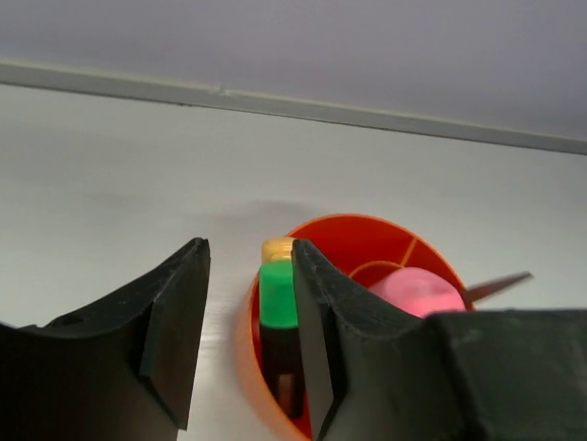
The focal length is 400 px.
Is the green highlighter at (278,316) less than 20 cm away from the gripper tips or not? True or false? true
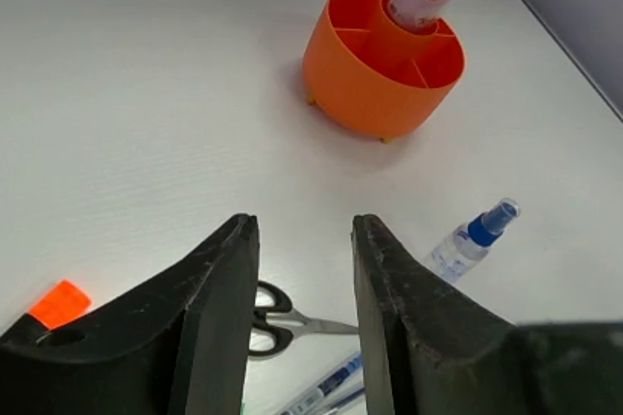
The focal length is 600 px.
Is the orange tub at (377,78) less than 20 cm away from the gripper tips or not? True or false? false
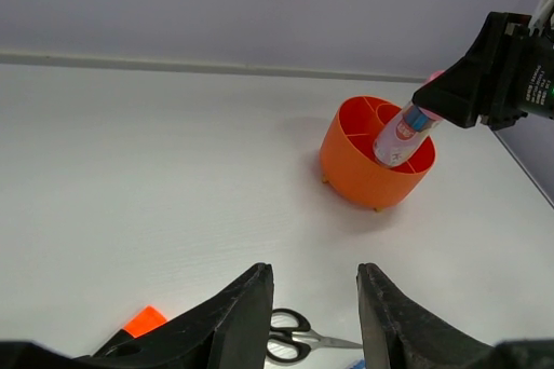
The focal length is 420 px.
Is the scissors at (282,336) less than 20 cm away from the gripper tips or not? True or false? false
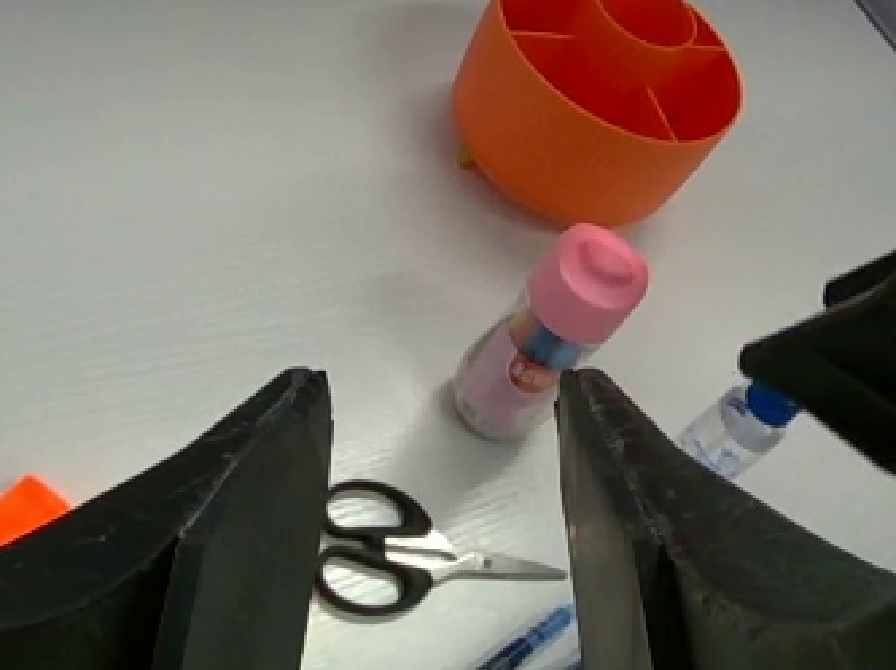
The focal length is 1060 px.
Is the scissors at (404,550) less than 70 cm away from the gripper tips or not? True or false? true
